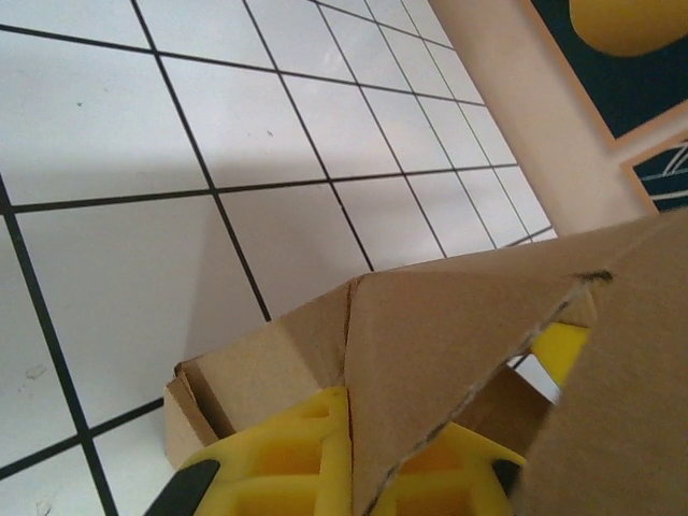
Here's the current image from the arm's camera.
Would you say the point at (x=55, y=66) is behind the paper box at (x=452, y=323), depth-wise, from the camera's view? Yes
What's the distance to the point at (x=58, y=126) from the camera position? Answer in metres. Its depth is about 0.207 metres.
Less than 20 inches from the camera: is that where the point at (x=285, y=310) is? Yes
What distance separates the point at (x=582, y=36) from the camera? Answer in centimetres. Roughly 56.6 centimetres from the viewpoint.
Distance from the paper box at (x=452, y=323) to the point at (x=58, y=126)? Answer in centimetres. Approximately 22.3 centimetres.
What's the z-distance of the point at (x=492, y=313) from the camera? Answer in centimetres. Maybe 6.2 centimetres.
